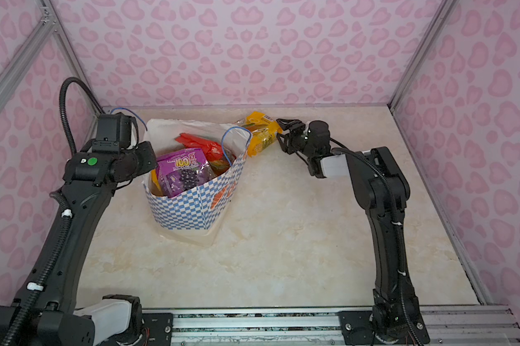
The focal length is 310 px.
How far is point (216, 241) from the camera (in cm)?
88.6
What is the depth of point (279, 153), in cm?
108.1
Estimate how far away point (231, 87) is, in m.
1.199
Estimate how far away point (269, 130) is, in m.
1.070
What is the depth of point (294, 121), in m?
1.026
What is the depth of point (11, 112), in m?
0.809
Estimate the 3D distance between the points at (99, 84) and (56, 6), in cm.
31.3
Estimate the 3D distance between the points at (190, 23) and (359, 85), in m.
0.682
